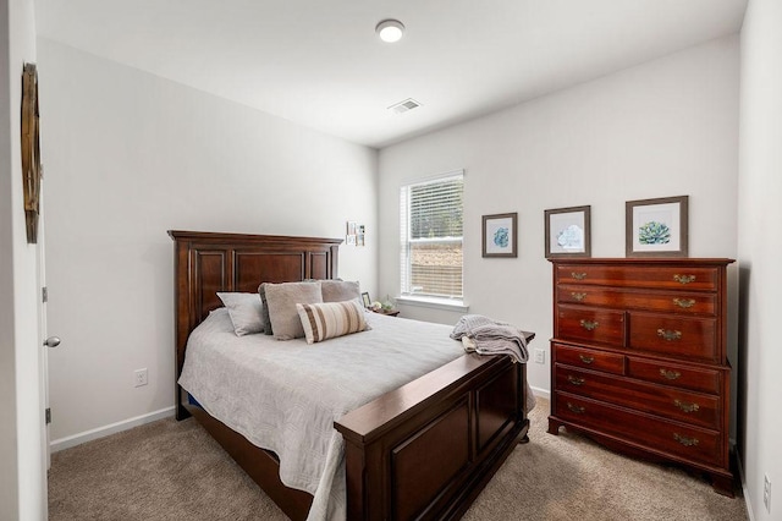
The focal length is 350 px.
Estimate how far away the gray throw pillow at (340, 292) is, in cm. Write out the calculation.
Edges: (321, 291), (359, 288)
Real size ≈ 33.2 cm
Size in the image = √((359 - 321)² + (291 - 288)²) = 38 px
Depth = focal length · real size / size in the image = 350 · 33.2 / 38 = 305.8 cm
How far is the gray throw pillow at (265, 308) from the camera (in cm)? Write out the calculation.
Edges: (261, 283), (268, 334)
Real size ≈ 37.8 cm
Size in the image = √((268 - 261)² + (334 - 283)²) = 51 px
Depth = focal length · real size / size in the image = 350 · 37.8 / 51 = 259.4 cm
